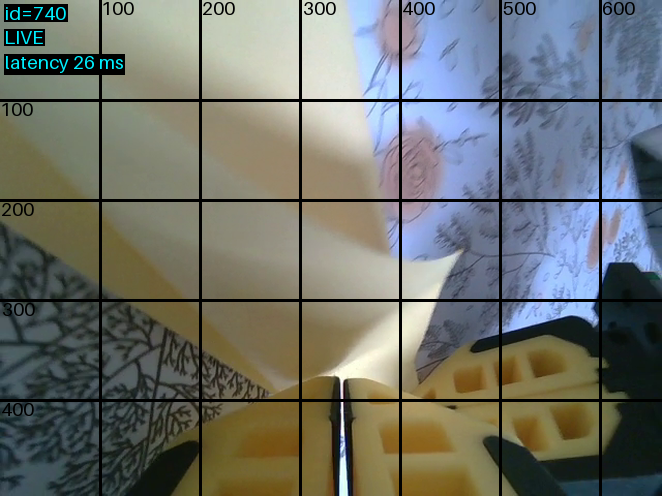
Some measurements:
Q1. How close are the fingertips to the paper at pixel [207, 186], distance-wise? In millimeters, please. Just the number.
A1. 56

